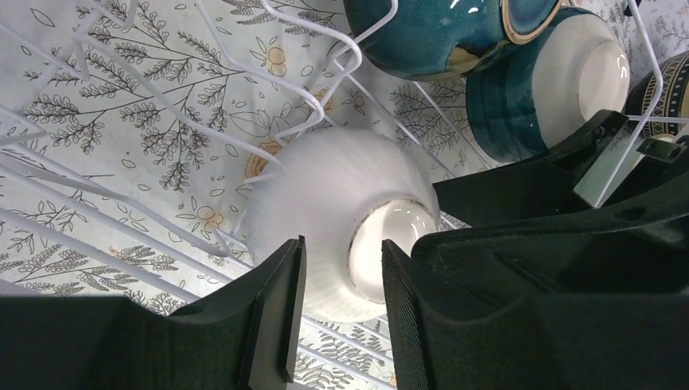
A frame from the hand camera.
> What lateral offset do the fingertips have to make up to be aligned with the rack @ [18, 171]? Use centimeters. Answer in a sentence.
The lateral shift required before the jaws line up with the rack @ [18, 171] is 16.3 centimeters to the left.
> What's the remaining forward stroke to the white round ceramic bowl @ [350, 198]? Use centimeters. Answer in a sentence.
The axial distance from the jaws to the white round ceramic bowl @ [350, 198] is 2.4 centimeters.
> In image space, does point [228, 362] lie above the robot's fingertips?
No.
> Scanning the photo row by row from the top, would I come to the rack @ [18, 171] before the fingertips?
Yes.
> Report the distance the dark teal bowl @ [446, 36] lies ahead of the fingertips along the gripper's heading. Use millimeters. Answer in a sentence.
To be level with the dark teal bowl @ [446, 36], the gripper must still advance 75 millimeters.
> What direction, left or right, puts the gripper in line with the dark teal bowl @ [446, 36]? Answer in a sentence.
To line up with the dark teal bowl @ [446, 36], the gripper must shift right.
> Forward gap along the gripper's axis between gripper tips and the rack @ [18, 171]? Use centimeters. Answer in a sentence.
The axial distance from the jaws to the rack @ [18, 171] is 4.1 centimeters.
